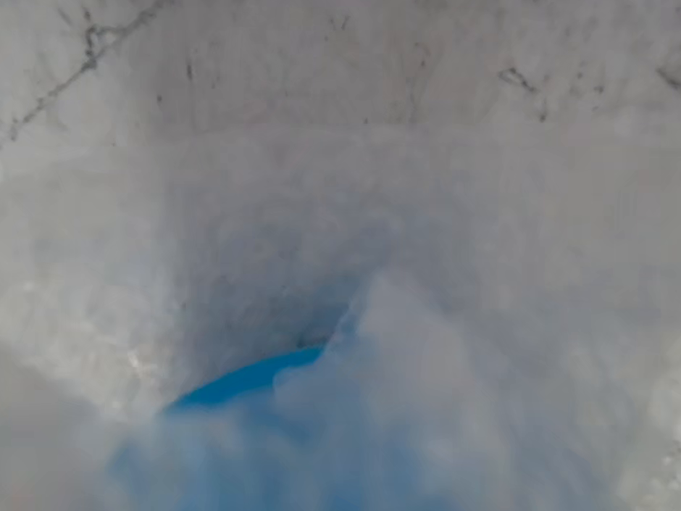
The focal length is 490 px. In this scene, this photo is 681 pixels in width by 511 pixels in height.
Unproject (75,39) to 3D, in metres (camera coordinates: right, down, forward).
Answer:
(-0.047, -0.035, 0.091)

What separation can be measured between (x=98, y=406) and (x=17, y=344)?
0.022m

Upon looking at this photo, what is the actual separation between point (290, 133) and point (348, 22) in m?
0.021

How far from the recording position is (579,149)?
0.340ft

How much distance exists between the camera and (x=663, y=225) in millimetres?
110

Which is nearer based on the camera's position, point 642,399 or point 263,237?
point 263,237

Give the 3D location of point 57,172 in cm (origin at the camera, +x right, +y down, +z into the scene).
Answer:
(-5.5, -1.4, 9.8)

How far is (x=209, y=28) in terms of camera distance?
9.3 centimetres

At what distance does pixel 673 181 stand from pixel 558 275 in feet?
0.096

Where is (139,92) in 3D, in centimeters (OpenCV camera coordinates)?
(-3.7, -2.8, 9.5)

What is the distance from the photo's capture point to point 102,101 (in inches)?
3.73

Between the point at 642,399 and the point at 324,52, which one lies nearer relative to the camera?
the point at 324,52

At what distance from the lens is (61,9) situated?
90mm

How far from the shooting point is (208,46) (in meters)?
0.093

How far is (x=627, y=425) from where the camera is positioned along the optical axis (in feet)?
0.422

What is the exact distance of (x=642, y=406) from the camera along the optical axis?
5.00 inches

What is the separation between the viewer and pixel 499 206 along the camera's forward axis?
107 mm

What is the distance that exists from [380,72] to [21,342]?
9.5 cm

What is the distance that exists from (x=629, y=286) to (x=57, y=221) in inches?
5.03

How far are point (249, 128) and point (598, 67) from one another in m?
0.069
